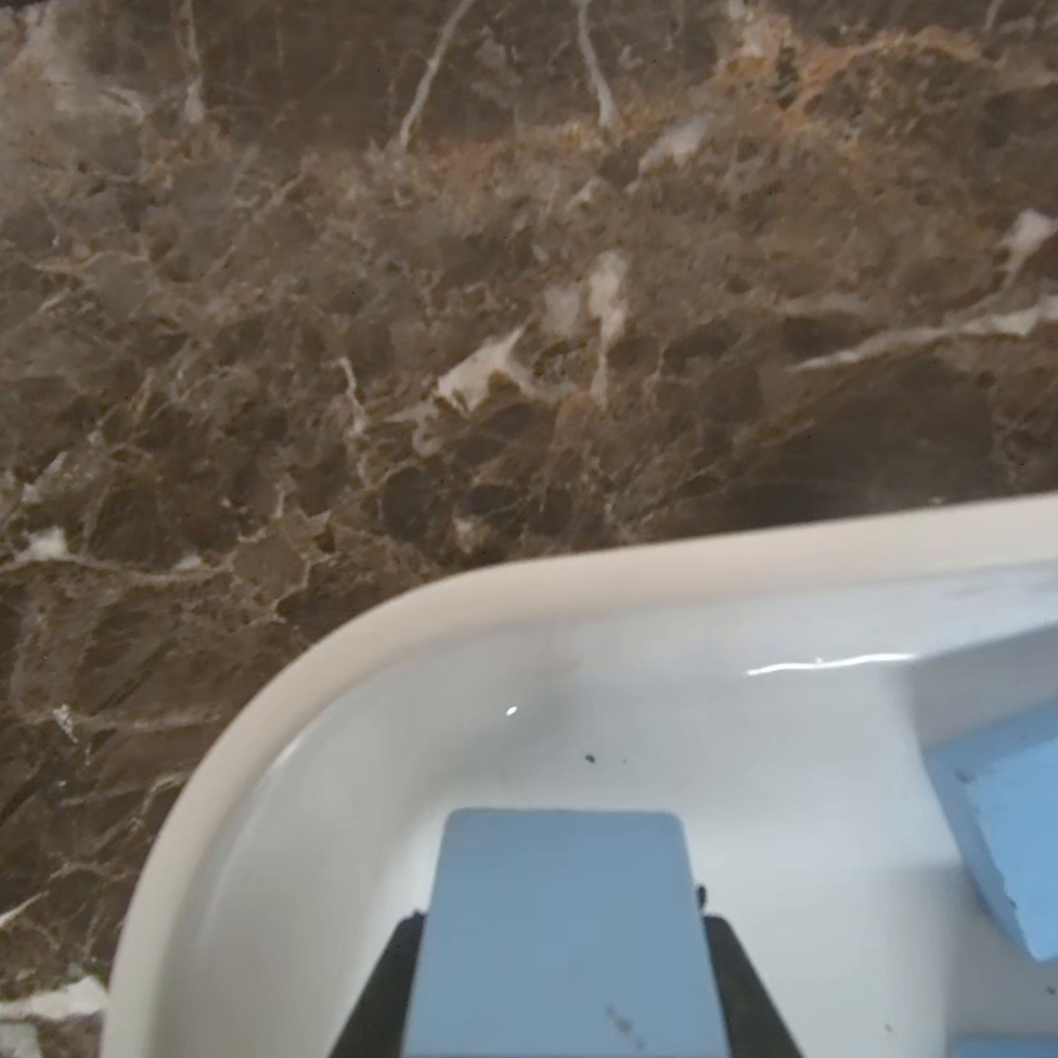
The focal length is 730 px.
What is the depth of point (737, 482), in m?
0.135
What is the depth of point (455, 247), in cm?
14.5
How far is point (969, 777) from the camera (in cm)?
11.0
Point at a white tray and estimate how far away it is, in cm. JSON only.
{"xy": [737, 680], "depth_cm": 12.7}
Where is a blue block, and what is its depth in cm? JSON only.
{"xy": [564, 1037], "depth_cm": 6.5}
